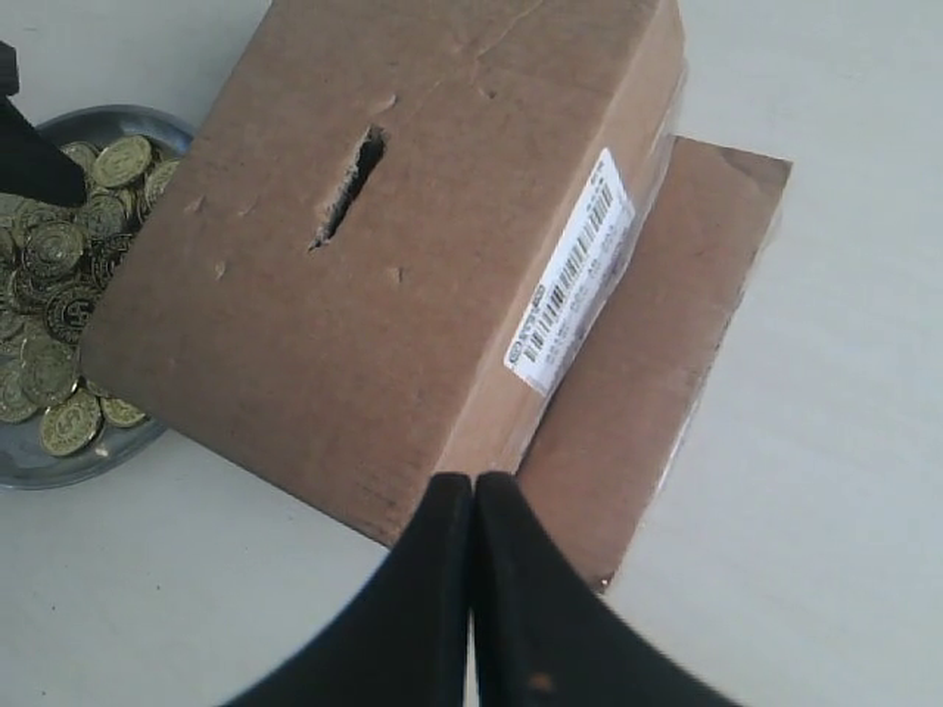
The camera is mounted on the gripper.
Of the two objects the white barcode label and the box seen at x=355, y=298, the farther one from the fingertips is the white barcode label.
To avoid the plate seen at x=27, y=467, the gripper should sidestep right.
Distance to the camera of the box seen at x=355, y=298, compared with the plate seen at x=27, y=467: closer.
